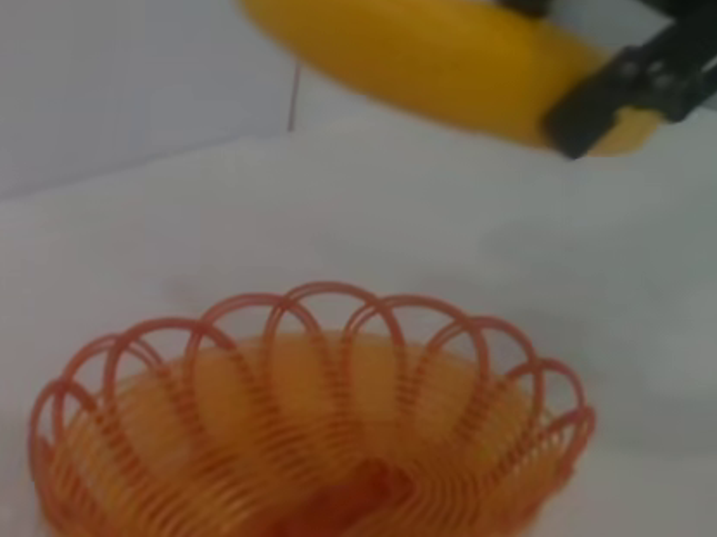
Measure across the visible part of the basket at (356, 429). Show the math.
True size ≈ 18.8 cm
Opposite edges: (35, 410), (591, 410)
Size in the image = 591 − 35 = 556 px
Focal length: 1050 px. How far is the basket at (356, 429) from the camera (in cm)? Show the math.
Depth = focal length × true size ÷ size in the image = 1050 × 18.8 ÷ 556 = 35.5 cm
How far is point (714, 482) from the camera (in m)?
0.374
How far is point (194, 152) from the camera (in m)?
0.650
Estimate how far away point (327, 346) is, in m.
0.361
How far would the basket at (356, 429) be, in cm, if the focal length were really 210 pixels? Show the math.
Depth = focal length × true size ÷ size in the image = 210 × 18.8 ÷ 556 = 7.1 cm
